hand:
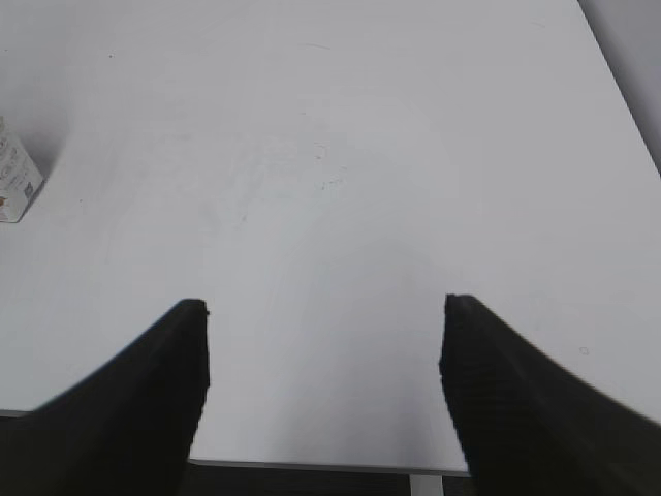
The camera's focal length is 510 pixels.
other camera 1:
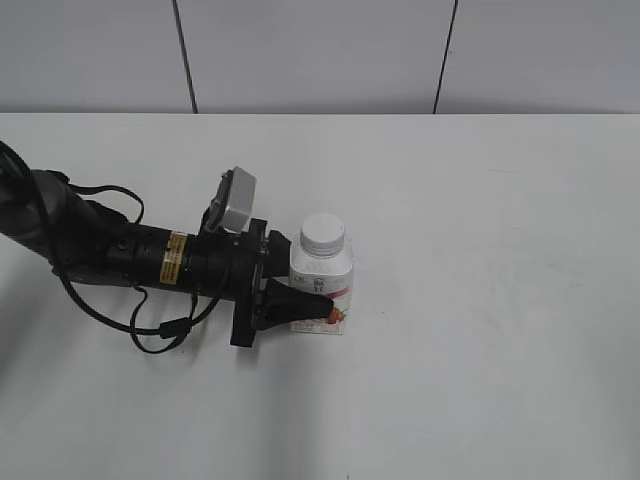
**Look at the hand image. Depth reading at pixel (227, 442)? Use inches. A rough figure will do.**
Approx. 12 inches.

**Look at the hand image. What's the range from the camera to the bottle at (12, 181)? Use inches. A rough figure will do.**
Approx. 16 inches.

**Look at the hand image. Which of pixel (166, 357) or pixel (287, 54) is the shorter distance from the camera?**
Pixel (166, 357).

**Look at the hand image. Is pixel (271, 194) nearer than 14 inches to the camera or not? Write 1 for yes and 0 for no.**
0

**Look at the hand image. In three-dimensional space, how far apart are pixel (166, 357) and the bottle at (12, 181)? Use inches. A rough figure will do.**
Approx. 15 inches.

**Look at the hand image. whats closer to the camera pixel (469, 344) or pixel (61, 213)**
Pixel (469, 344).

